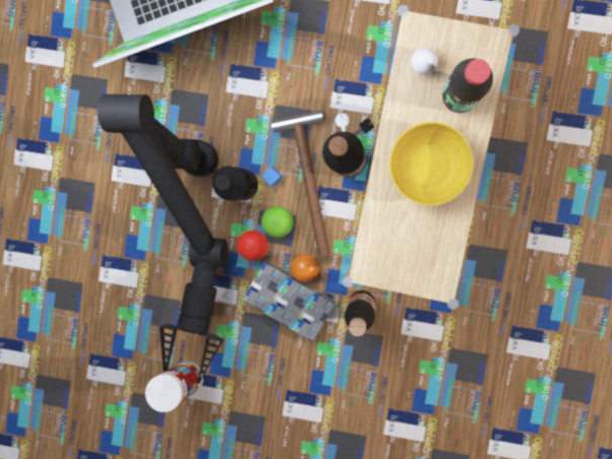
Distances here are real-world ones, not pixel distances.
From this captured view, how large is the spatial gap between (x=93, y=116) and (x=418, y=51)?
2.542 feet

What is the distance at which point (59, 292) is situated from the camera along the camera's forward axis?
128.3 cm

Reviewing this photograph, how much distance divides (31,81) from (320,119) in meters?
0.661

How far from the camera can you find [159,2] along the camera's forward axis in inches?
47.33

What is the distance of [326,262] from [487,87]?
57.7 centimetres

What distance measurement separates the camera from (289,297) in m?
1.171

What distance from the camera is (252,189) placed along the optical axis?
116.0cm

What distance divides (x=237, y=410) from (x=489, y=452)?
1.866 feet

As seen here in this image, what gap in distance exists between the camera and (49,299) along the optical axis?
4.224ft

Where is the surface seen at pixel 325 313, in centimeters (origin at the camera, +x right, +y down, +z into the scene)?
(4.3, 18.0, 116.2)

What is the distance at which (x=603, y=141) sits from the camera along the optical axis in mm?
1101

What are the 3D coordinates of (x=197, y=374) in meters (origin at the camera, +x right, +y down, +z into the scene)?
(-0.223, 0.300, 1.138)

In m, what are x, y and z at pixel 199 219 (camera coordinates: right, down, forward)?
(-0.200, -0.018, 1.049)

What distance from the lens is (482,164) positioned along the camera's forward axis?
0.842 m

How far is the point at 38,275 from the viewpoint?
128.8cm

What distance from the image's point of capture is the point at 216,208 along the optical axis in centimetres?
122.2
